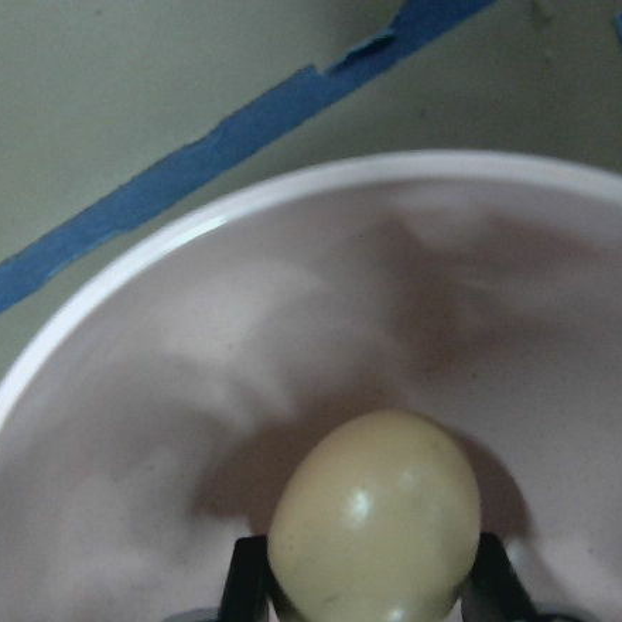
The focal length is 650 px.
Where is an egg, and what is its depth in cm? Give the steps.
Location: (375, 526)
Opposite edges: (279, 499), (463, 580)
Size in pixels = sqrt((463 - 279)^2 + (580 - 499)^2) = 201 px
True size: about 4.3 cm
Distance from the camera = focal length * true size / size in pixels = 650 * 4.3 / 201 = 13.9 cm
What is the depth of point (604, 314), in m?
0.13
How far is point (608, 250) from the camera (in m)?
0.13
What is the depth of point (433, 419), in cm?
15.4
